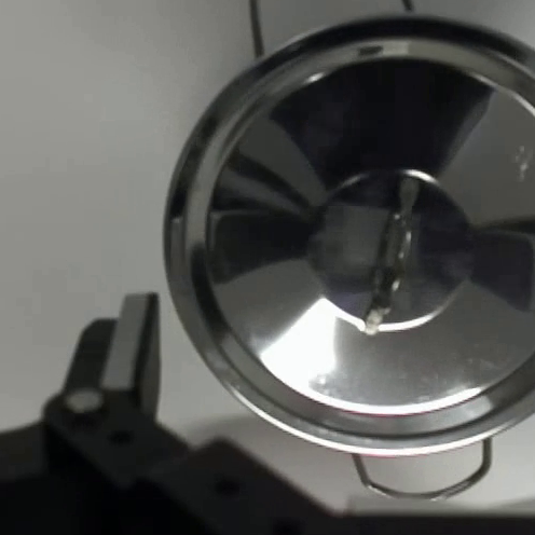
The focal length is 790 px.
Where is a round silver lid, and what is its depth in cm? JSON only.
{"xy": [397, 219], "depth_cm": 17.2}
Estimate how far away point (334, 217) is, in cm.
17.3
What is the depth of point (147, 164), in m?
0.249
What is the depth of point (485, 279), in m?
0.174
